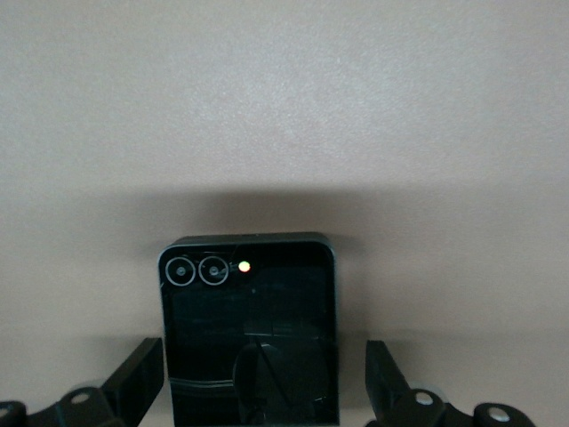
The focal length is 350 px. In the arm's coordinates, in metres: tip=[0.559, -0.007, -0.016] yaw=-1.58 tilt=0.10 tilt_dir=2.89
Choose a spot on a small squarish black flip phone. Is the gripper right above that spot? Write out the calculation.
Small squarish black flip phone: pixel (250, 330)
Going straight down, the gripper lands at: (265, 347)
Gap right in the picture ≈ -0.003 m
Gap up in the picture ≈ 0.023 m
Picture right, in the arm's axes = (cos(yaw), sin(yaw)) = (cos(-1.58), sin(-1.58)) = (-0.009, -1.000)
Picture up, in the arm's axes = (-sin(yaw), cos(yaw)) = (1.000, -0.009)
Move = gap right · picture right + gap up · picture up = -0.003 · (-0.009, -1.000) + 0.023 · (1.000, -0.009) = (0.023, 0.003) m
Goal = tip + move = (0.559, -0.007) + (0.023, 0.003) = (0.582, -0.004) m
Length of the move = √(0.023² + 0.003²) = 0.023 m
Lined up (within 0.02 m)? 0.023 ≥ 0.02, so no
